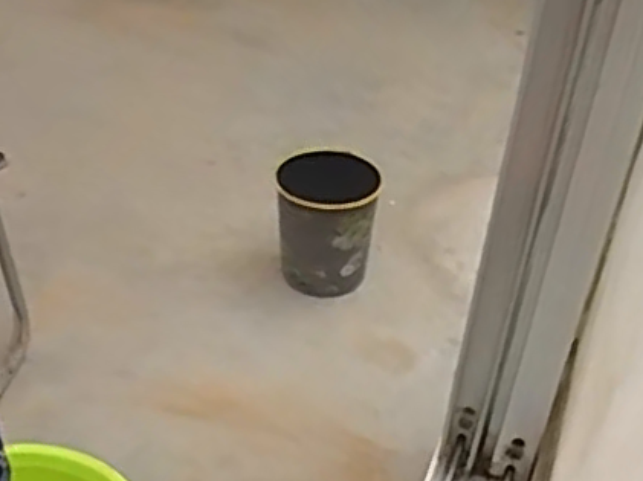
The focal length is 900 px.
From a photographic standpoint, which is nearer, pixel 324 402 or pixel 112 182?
pixel 324 402

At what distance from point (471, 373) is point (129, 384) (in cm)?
123.5

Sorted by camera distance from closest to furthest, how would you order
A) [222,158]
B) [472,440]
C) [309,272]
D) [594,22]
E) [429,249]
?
1. [594,22]
2. [472,440]
3. [309,272]
4. [429,249]
5. [222,158]

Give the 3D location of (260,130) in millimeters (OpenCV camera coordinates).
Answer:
(-170, -307, 2508)

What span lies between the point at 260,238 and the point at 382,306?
342 mm

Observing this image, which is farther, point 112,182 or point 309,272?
point 112,182

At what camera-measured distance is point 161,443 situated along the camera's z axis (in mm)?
1596

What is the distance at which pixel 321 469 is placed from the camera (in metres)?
1.579

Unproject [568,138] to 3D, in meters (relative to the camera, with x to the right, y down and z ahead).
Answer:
(0.130, -0.054, 0.473)

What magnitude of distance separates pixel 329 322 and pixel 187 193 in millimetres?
643

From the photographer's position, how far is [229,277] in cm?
199.8

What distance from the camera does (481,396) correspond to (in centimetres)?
58.8

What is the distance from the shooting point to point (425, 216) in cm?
218.7

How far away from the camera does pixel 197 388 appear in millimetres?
1721

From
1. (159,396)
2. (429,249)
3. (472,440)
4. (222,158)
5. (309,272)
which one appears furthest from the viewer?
(222,158)

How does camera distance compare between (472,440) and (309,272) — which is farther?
(309,272)

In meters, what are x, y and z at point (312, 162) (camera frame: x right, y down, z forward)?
(-0.019, -0.161, 1.858)

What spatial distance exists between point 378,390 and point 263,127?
1.029 m

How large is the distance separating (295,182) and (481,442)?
121.8cm

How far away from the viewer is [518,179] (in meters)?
0.513

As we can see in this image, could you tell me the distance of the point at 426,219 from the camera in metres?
2.178

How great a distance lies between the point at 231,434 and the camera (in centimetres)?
163.0

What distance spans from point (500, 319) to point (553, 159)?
0.114 meters
